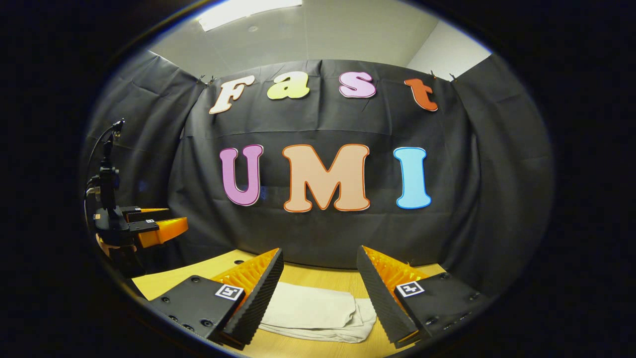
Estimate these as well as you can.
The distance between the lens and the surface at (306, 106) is 25.8 inches.
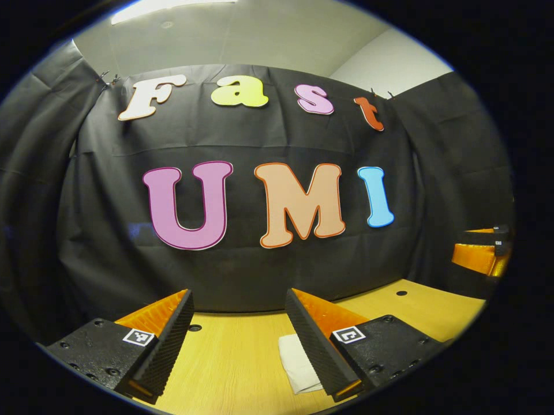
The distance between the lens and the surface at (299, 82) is 26.6 inches.
